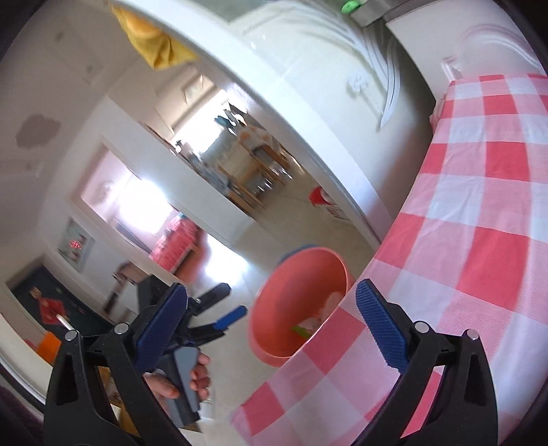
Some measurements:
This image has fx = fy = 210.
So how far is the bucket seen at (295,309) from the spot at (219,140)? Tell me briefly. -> Roughly 1.89 meters.
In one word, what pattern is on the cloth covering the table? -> Checkered
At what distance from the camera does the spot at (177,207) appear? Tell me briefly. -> That's 2.11 meters.
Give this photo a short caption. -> Tilted view of a room from a gripper
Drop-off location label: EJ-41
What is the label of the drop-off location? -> The drop-off location is labelled EJ-41.
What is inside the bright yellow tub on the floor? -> The tub is reddish-orange, not yellow.
